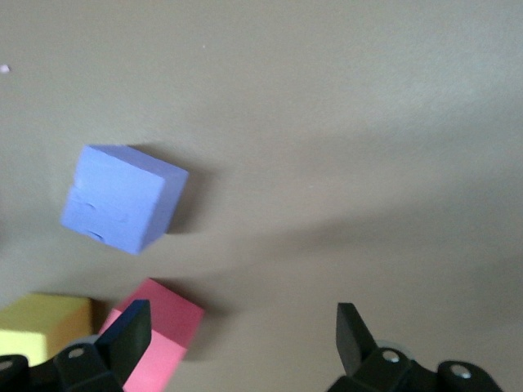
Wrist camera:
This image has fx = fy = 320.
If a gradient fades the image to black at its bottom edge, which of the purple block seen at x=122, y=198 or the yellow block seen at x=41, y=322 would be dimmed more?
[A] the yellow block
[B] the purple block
A
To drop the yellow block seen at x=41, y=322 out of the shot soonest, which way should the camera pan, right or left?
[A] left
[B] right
B
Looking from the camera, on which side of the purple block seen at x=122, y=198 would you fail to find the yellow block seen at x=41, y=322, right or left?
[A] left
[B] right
B
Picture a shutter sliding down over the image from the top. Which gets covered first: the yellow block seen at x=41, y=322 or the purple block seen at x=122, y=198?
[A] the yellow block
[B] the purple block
B
